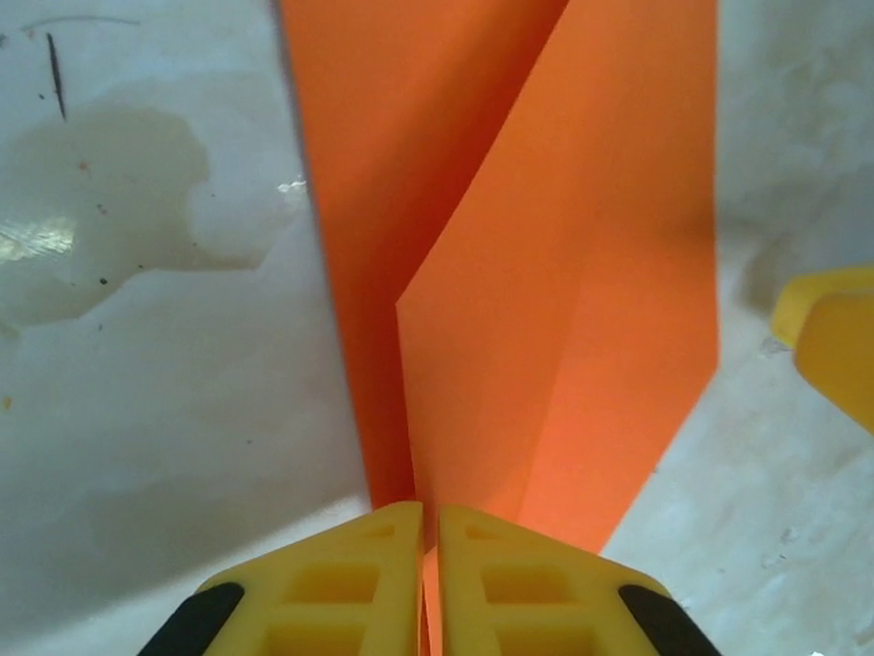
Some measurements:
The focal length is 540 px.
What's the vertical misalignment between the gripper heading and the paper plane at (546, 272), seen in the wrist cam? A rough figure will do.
36mm up.
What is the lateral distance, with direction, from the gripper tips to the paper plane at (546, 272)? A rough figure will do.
23mm to the right.
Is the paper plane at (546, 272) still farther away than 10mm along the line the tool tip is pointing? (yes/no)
Yes.
